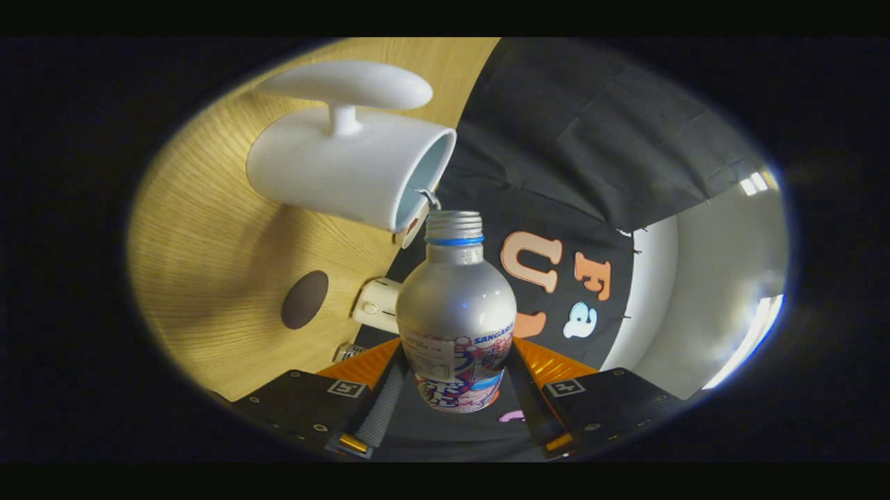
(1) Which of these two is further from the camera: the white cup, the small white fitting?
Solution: small white fitting
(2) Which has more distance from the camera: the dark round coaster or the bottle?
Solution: dark round coaster
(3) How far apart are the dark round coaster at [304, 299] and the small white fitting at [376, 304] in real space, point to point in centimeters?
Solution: 27.3
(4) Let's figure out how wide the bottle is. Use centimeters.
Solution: 5.8
